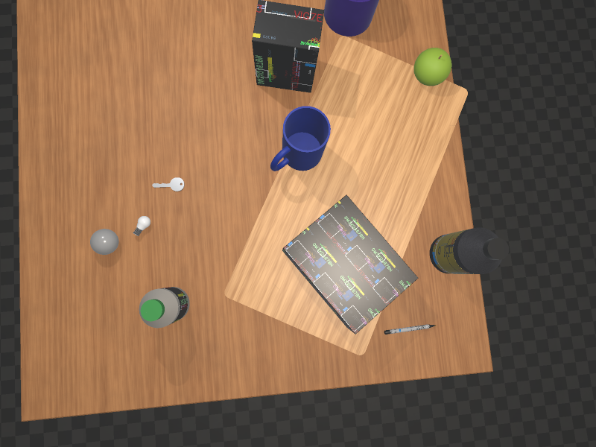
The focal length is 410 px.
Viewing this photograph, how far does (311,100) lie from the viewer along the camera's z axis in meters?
0.744

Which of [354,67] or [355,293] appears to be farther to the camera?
[354,67]

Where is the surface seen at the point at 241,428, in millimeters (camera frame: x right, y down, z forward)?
(-198, 719, 1441)

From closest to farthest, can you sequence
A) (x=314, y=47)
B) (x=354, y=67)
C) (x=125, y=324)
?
(x=314, y=47) → (x=125, y=324) → (x=354, y=67)

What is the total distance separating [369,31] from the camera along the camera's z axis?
766mm

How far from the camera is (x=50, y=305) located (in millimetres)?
680

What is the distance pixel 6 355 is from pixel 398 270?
1471 mm

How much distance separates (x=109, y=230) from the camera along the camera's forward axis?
672 mm

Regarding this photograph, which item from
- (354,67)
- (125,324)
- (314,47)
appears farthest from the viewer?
(354,67)

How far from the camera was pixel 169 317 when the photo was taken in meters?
0.601

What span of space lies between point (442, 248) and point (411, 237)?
68 millimetres

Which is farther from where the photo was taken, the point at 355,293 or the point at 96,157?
the point at 96,157

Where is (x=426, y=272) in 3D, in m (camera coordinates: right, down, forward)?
(0.225, 0.086, 0.718)

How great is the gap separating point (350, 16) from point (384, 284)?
45.7 cm

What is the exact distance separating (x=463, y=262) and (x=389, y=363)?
0.728ft

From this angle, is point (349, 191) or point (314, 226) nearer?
point (314, 226)

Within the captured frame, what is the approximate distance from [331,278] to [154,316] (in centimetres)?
26.3

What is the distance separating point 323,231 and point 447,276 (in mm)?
251

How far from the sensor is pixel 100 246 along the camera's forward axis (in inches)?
25.80

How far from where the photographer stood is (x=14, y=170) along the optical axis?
1507 millimetres

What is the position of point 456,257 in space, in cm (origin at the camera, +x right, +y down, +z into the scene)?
(23.8, 5.1, 61.7)

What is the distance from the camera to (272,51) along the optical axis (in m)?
0.623

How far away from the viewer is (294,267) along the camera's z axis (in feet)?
2.320
